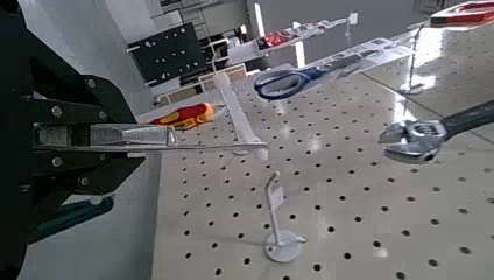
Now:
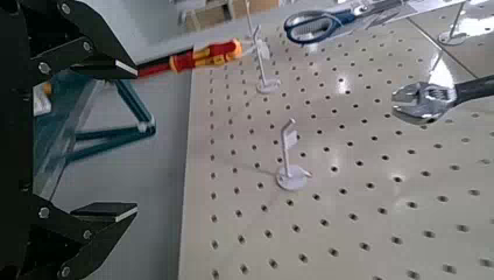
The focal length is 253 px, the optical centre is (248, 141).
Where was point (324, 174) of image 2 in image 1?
[320, 237]
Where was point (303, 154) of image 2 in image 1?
[293, 216]
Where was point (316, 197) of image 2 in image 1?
[317, 268]
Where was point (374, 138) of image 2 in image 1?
[367, 188]
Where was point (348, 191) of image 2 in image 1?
[353, 255]
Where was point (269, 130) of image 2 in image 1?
[251, 193]
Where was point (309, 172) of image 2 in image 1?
[302, 236]
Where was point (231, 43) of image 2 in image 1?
[201, 105]
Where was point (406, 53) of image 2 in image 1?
[374, 104]
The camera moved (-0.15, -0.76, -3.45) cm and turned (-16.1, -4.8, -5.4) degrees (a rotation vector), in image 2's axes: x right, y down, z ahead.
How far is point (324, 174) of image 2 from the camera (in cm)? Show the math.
In image 1: (320, 237)
Lens distortion: small
Corrected for the turn = (320, 237) rotated by (16.1, 4.8, 5.4) degrees = (332, 170)
Shift in x = 332 − 324 = 8 px, too small to triangulate
Depth by eye ≈ 28.8 cm
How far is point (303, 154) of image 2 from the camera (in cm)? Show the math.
In image 1: (293, 216)
Lens distortion: small
Corrected for the turn = (293, 216) rotated by (16.1, 4.8, 5.4) degrees = (309, 148)
Shift in x = 309 − 303 = 6 px, too small to triangulate
Depth by eye ≈ 31.1 cm
